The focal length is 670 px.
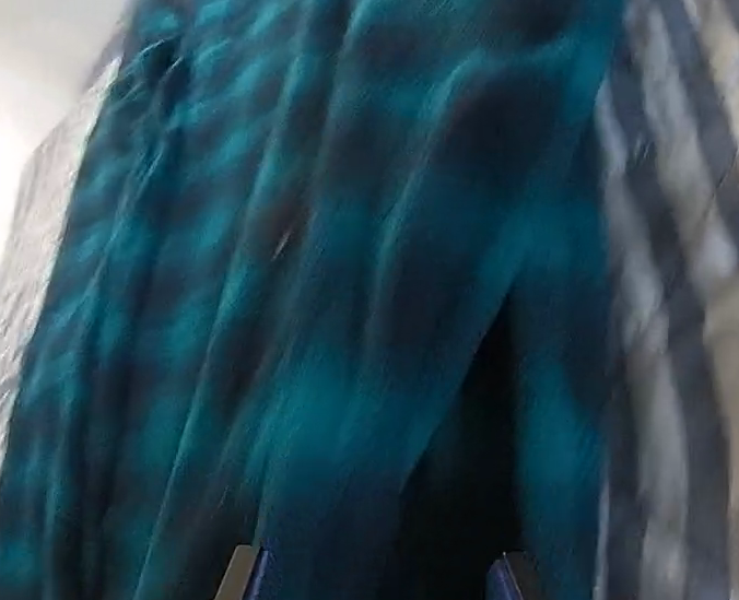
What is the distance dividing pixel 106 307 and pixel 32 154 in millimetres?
571

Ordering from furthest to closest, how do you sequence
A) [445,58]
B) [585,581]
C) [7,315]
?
[7,315]
[445,58]
[585,581]

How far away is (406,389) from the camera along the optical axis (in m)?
0.15

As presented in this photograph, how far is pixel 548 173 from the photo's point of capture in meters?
0.16

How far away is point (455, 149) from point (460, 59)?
3.7 cm

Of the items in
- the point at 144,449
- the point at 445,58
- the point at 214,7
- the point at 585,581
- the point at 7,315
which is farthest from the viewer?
the point at 7,315

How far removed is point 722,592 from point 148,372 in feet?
0.84

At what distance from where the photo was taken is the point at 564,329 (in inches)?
5.98

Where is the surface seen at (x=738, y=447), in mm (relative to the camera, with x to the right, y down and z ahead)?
(77, 29, 121)

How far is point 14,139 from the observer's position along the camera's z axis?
781mm

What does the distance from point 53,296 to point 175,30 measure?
231 mm

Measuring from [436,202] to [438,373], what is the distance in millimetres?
42

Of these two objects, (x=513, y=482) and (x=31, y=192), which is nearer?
(x=513, y=482)

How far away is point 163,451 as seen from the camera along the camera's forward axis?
26.3 cm

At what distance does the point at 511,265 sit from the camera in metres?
0.16

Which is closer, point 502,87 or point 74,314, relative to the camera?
point 502,87

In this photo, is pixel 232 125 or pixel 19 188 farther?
pixel 19 188

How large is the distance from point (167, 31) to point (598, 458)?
0.49m

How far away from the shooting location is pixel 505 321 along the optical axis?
157 mm

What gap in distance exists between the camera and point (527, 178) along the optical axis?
6.38 inches

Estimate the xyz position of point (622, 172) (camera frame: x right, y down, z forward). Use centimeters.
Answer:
(6.6, -3.5, 16.5)

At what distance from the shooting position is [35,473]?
1.044ft

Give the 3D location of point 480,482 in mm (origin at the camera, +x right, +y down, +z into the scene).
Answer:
(26, 42, 148)
